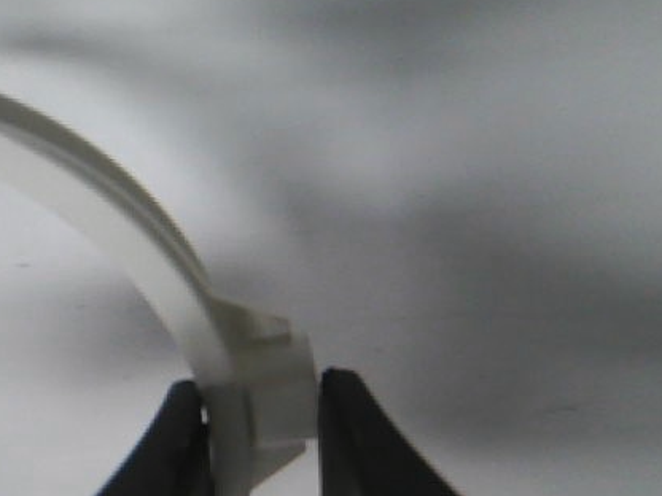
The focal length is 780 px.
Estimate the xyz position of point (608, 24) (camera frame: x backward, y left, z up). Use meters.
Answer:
(-0.157, -0.053, 0.043)

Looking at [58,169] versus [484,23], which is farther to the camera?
[484,23]

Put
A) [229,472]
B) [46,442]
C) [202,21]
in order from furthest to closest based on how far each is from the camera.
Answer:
[46,442] > [202,21] > [229,472]

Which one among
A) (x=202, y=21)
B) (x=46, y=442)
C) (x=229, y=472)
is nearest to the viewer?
(x=229, y=472)

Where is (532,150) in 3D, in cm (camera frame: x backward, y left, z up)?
(-16.4, -4.1, 2.0)

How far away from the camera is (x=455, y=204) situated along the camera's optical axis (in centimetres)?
16.7

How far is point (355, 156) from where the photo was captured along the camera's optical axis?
0.532 ft

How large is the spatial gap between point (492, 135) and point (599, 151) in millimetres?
22

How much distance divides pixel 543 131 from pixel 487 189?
0.052 feet

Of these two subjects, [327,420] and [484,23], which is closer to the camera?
[327,420]

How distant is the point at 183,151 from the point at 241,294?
34 millimetres

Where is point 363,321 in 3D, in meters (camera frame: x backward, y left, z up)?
(-0.173, -0.007, -0.016)

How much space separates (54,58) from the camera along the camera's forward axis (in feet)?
0.502

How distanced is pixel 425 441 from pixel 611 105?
0.083 m

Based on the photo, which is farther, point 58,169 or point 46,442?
point 46,442

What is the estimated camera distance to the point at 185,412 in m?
0.100

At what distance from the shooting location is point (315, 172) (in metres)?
0.163

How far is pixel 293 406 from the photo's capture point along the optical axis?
0.348 ft

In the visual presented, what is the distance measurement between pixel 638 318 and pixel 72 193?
0.129 m

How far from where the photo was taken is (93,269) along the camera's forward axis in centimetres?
16.7

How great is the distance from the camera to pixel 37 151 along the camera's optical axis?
95mm

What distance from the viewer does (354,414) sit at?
0.097 metres

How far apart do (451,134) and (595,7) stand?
0.036m
